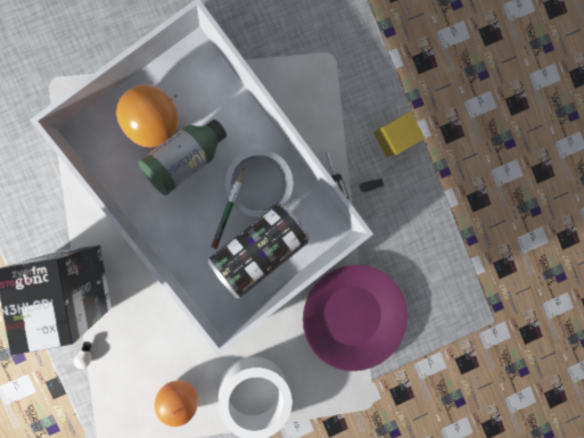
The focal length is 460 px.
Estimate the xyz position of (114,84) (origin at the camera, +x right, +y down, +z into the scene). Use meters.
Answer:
(-0.244, -0.185, 0.628)

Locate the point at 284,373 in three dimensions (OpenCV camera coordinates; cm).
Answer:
(-1.2, 23.0, 69.2)

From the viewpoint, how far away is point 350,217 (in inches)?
25.64

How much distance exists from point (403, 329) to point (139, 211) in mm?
422

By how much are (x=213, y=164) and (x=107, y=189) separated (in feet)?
0.50

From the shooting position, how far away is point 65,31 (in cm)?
63.3

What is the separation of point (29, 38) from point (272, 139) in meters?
0.36

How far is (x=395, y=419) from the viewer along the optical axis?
59.16 inches

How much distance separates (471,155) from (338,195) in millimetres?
1042

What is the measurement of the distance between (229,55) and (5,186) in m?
0.36

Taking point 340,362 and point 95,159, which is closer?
point 95,159

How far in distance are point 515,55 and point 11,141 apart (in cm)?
147.7

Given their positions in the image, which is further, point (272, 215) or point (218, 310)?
point (218, 310)

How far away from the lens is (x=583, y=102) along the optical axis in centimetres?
156.1

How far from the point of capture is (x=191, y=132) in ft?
1.97

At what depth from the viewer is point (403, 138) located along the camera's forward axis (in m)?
0.66

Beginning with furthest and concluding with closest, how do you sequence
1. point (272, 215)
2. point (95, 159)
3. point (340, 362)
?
point (340, 362)
point (95, 159)
point (272, 215)

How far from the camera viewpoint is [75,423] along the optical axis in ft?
4.46

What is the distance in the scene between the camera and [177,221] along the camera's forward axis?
0.66 m

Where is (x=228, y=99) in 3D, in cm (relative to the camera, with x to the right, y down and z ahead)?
(-9.2, -17.2, 66.5)

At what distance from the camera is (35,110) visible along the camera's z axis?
0.63 meters

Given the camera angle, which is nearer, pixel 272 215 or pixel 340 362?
pixel 272 215

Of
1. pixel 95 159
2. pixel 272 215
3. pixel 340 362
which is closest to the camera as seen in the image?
pixel 272 215
